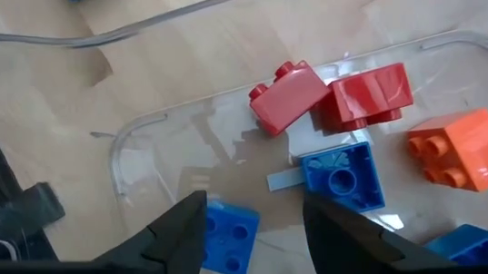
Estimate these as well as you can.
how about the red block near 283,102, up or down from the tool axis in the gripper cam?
Up.

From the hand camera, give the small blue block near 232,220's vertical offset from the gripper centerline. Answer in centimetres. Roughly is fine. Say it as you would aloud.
Three centimetres down.

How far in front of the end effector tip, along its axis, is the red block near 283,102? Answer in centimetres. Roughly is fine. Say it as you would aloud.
Four centimetres.

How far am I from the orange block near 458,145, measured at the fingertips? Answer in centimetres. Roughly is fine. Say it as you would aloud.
Ten centimetres.

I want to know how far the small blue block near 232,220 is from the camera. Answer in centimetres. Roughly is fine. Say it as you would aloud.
Fifteen centimetres.

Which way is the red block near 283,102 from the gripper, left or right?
Right.

